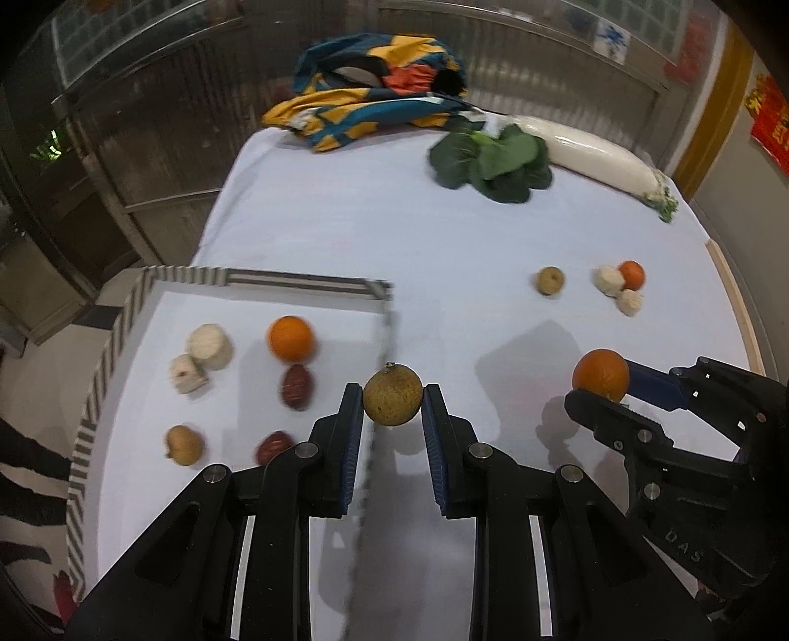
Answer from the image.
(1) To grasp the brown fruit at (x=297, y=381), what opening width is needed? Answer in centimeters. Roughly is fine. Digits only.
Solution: 2
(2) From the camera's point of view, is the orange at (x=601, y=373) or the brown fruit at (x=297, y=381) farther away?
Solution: brown fruit
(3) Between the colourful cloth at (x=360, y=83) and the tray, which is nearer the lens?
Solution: tray
